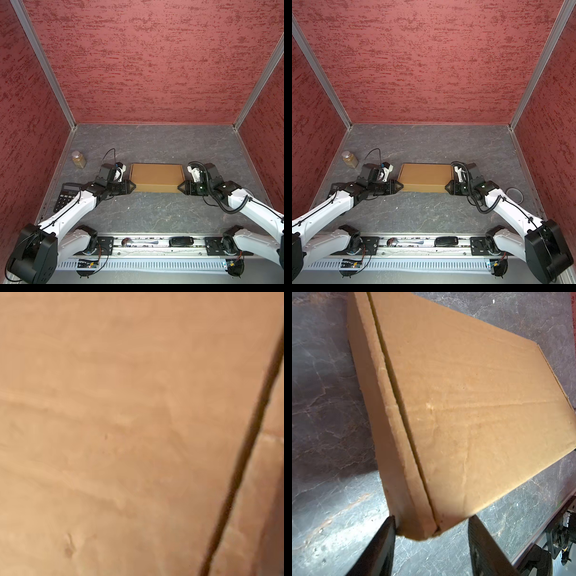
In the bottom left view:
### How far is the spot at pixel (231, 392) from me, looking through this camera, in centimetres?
Around 8.8 centimetres.

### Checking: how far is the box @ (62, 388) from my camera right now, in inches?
Around 4.4 inches.

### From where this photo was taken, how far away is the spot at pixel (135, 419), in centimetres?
Around 9.6 centimetres.

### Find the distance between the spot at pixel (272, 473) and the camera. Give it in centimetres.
Around 7.9 centimetres.

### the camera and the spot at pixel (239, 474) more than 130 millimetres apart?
No.

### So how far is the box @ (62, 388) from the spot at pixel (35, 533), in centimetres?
Around 3.9 centimetres.

